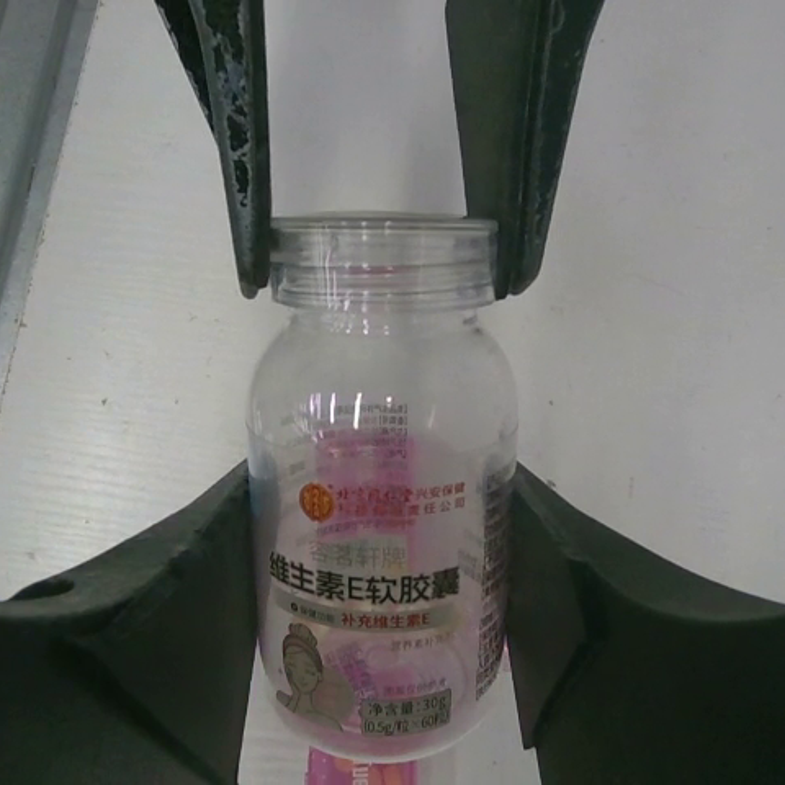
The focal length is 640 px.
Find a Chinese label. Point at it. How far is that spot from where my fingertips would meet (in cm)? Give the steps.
Where the fingertips would meet: pixel (384, 472), depth ≈ 14.9 cm
Chinese label: pixel (411, 715), depth ≈ 11.0 cm
Ahead = object depth - fingertip depth = 11.0 - 14.9 = -3.9 cm
Right of the fingertips ≈ 0.5 cm
Down from the fingertips ≈ 3.8 cm
Distance = √(ahead² + right² + down²) = √((-3.9)² + 0.5² + 3.8²) = 5.5 cm
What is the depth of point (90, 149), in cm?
27.5
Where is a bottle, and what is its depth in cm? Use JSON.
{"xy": [381, 417], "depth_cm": 9.9}
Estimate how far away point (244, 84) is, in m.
0.092
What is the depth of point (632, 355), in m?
0.287
